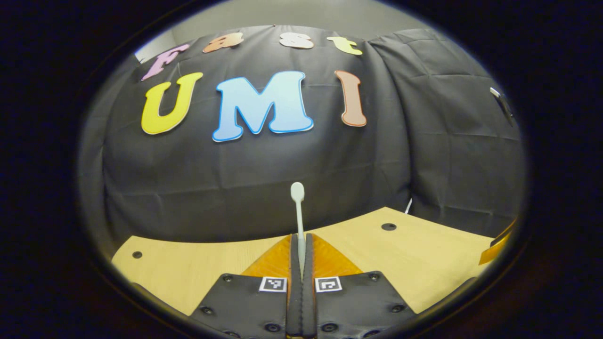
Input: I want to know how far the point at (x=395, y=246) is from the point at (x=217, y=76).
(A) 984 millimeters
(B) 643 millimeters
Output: (A) 984 millimeters
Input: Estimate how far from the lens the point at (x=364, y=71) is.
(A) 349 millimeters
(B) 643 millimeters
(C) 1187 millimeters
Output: (B) 643 millimeters
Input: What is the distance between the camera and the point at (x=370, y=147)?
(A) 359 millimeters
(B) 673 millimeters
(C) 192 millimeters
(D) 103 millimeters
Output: (B) 673 millimeters
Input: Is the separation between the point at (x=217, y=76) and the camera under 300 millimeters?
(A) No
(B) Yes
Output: (A) No
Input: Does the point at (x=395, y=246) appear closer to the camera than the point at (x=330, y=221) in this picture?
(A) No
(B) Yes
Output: (B) Yes
